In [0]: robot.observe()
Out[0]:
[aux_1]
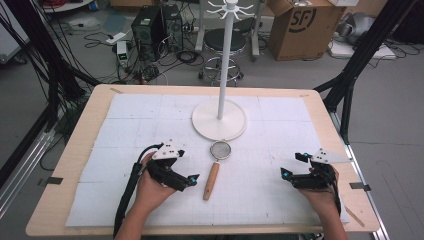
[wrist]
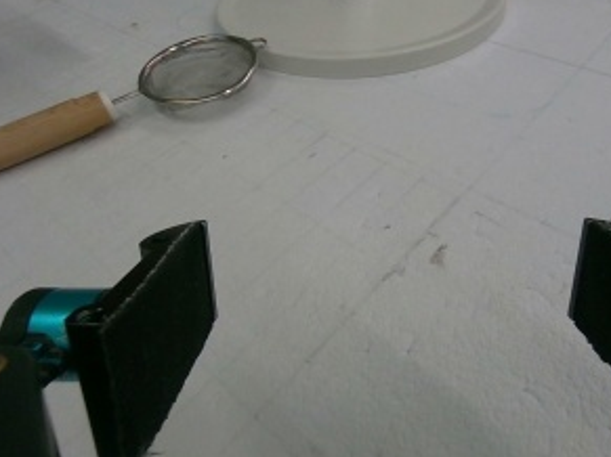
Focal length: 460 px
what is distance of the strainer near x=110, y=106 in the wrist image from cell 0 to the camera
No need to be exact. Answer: ~256 millimeters
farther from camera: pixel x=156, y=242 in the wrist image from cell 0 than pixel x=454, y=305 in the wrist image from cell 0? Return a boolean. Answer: false
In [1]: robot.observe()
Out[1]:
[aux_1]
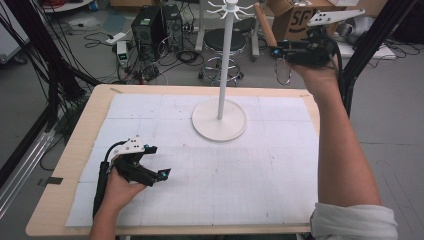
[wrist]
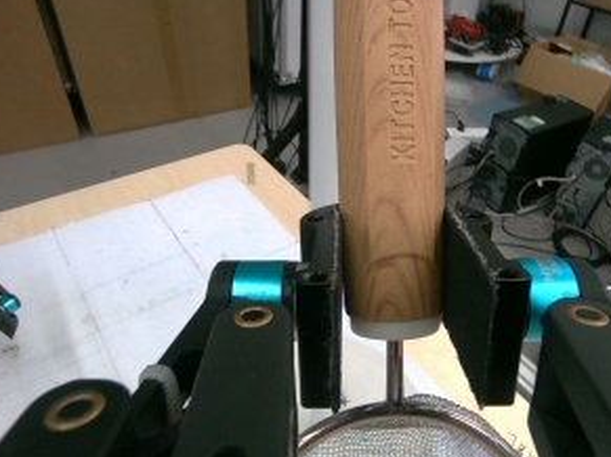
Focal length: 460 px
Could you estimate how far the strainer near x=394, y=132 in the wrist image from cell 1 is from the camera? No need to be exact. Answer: ~82 millimeters
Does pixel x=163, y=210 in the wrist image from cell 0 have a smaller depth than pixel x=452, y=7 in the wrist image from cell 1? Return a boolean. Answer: true
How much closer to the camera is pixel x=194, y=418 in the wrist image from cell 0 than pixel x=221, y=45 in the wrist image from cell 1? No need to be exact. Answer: 1864 millimeters
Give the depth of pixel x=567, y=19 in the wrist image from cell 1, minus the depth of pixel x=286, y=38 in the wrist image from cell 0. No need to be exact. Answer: 2551 millimeters
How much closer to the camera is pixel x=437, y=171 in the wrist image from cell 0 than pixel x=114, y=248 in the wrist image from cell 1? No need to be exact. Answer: 405 millimeters
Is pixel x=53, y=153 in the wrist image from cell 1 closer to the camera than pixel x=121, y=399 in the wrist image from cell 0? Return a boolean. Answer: false
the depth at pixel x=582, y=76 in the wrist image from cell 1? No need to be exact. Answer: ~2197 millimeters
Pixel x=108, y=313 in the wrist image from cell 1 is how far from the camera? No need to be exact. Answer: ~529 millimeters
